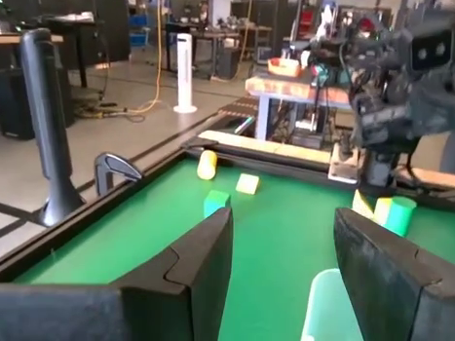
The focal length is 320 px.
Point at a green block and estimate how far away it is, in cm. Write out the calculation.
Location: (218, 199)
Opposite edges: (205, 204), (229, 204)
Size in the image = 229 − 205 = 24 px
Actual size ≈ 3.4 cm
Distance = focal length × actual size ÷ size in the image = 320 × 3.4 ÷ 24 = 45.3 cm
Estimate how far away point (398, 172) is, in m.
0.573
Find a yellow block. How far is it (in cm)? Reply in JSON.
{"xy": [248, 180], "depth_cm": 52.9}
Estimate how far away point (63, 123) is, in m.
1.655
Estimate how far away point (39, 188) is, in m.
2.092
